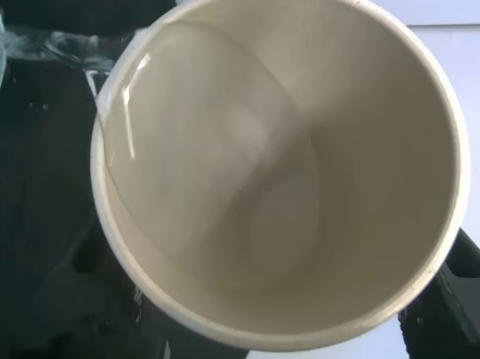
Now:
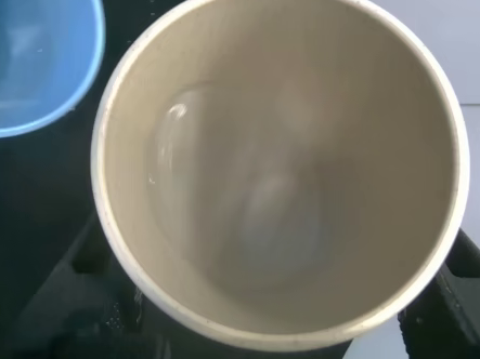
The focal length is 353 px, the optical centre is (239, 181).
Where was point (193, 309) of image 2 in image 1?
on the gripper
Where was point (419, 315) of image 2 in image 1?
on the gripper
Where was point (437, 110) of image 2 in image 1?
on the gripper
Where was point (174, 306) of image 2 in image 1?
on the gripper
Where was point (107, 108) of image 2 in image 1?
moved
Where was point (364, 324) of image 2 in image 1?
on the gripper
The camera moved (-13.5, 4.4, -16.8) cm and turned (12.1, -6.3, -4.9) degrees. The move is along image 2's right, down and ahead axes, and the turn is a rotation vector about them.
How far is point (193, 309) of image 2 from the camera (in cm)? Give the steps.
Same point in image 1: it moves with the camera, so can't triangulate
Depth by eye ≈ 6.4 cm
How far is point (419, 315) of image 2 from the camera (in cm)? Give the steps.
Same point in image 1: it moves with the camera, so can't triangulate
Depth by eye ≈ 8.1 cm
